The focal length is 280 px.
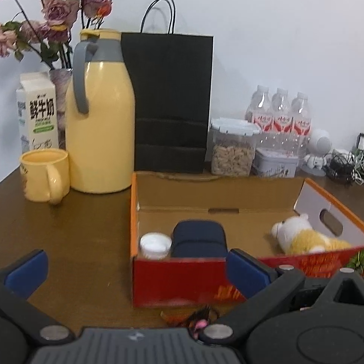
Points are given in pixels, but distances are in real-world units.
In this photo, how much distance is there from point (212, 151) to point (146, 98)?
224 mm

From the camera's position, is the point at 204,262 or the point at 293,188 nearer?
the point at 204,262

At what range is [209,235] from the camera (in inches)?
14.41

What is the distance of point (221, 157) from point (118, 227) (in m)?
0.323

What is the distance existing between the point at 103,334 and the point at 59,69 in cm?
61.7

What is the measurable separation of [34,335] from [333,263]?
0.328 metres

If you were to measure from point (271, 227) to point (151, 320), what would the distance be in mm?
281

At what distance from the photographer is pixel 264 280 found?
10.5 cm

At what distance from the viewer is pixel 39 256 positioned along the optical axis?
0.375ft

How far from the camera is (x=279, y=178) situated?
0.491m

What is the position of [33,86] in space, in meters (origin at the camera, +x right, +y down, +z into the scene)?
(-0.306, -0.205, 0.503)

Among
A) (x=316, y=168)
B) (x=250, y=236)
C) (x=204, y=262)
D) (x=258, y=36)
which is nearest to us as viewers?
(x=204, y=262)

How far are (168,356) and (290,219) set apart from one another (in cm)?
37.7

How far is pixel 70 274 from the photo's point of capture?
30.5 centimetres

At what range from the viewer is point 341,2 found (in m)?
0.634

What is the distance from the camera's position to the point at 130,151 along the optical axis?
1.774ft

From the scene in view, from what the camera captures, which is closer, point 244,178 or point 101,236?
point 101,236

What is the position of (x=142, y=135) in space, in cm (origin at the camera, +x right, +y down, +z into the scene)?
(-8.8, -10.6, 63.1)

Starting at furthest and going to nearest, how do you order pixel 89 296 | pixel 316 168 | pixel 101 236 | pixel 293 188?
pixel 316 168, pixel 293 188, pixel 101 236, pixel 89 296

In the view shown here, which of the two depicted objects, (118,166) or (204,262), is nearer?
(204,262)

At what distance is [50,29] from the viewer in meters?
0.434

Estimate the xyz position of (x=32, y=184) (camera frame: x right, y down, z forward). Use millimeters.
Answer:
(-265, 5, 446)

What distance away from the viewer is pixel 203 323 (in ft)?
0.765
